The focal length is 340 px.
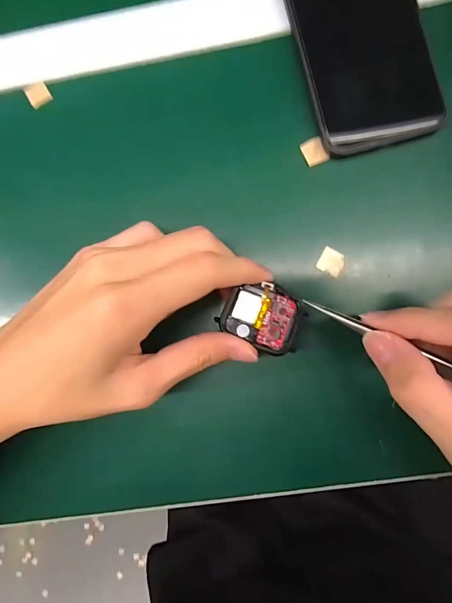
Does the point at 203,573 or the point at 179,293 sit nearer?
the point at 179,293

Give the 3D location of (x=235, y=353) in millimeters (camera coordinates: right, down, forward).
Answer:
(5, 27, 187)

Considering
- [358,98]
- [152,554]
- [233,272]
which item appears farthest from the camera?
[152,554]

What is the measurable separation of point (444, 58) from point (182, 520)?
20.75 inches

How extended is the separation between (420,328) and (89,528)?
116.0 centimetres

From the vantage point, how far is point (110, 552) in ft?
3.38

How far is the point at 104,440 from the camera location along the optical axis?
0.25 metres

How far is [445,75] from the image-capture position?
0.21 meters

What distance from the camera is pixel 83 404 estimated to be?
0.18 meters

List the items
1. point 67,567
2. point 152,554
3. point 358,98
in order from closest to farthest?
point 358,98
point 152,554
point 67,567

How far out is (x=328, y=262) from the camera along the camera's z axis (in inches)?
8.40

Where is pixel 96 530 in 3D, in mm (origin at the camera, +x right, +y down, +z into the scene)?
(-358, 629, 1023)

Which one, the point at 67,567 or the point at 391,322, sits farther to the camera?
the point at 67,567

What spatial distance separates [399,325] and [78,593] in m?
1.28

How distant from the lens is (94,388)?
172 mm

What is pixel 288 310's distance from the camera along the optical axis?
7.75 inches

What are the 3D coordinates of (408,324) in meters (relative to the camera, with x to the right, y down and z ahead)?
(0.086, 0.010, 0.156)

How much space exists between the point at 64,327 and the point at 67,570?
47.37 inches

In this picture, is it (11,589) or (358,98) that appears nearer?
(358,98)

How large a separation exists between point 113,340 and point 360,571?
14.04 inches

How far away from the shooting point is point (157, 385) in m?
0.18

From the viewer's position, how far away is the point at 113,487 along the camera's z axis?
25.2 cm

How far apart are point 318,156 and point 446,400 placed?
0.16 m
